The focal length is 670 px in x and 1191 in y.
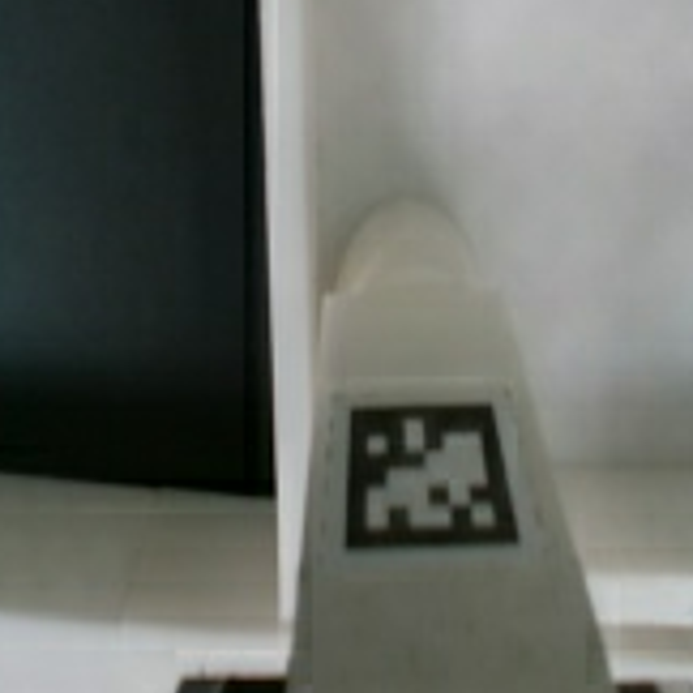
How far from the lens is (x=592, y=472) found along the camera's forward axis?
154mm

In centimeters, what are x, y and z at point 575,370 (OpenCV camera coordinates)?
(5.1, 0.3, 14.9)

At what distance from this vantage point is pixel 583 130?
13.8 cm

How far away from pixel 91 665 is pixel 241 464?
1.51 inches

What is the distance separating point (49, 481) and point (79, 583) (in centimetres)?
2.2

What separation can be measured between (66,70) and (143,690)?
2.79 inches

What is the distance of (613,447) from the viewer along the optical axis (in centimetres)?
15.3

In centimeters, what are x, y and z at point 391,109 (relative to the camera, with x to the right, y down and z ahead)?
(0.9, -2.7, 13.8)

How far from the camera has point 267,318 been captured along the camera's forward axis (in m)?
0.148

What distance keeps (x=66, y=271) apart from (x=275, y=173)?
0.171ft

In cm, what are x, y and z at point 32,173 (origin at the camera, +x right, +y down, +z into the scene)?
(-6.4, -2.0, 14.3)

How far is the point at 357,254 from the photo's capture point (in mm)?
140

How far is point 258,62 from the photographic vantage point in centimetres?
13.7

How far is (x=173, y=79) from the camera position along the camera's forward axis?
0.138 m

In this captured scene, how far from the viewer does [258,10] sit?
13.4cm

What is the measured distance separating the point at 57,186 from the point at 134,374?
27 millimetres

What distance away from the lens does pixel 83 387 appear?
153 millimetres
